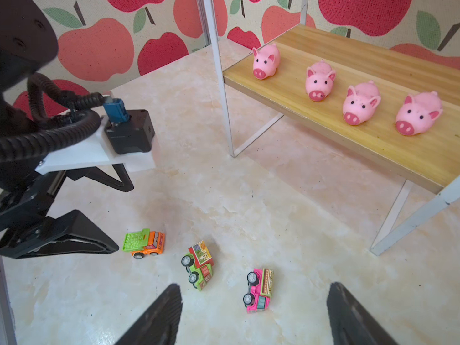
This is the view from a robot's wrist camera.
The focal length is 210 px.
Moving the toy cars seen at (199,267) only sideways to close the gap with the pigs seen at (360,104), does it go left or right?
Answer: right
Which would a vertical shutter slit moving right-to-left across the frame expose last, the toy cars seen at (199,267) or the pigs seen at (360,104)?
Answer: the toy cars
